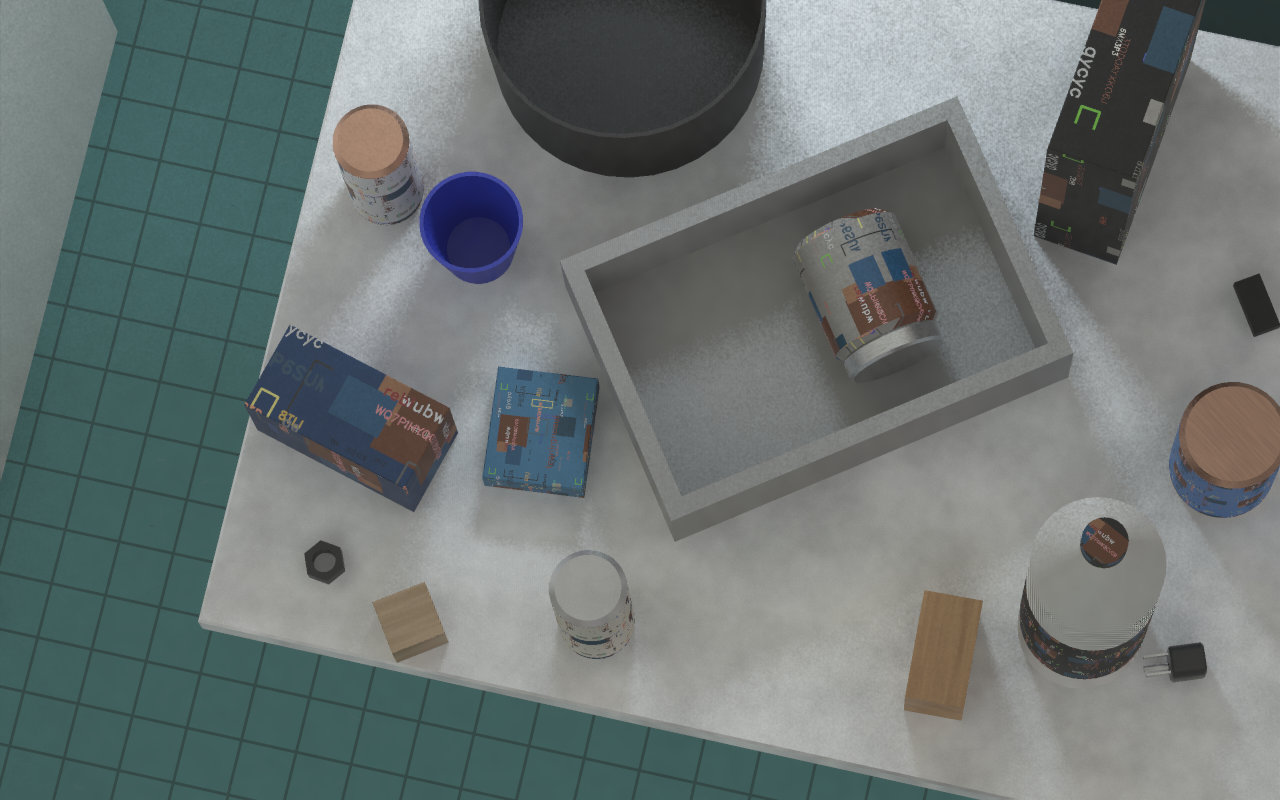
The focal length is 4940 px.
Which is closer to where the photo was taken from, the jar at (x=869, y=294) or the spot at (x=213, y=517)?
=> the jar at (x=869, y=294)
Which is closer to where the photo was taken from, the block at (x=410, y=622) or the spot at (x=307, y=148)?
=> the block at (x=410, y=622)
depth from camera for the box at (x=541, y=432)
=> approx. 11.3 ft
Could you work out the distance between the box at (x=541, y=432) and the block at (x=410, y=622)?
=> approx. 0.5 ft
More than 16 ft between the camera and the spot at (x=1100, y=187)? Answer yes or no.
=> no
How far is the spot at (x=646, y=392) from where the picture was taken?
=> approx. 11.4 ft
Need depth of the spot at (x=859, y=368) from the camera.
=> approx. 11.2 ft
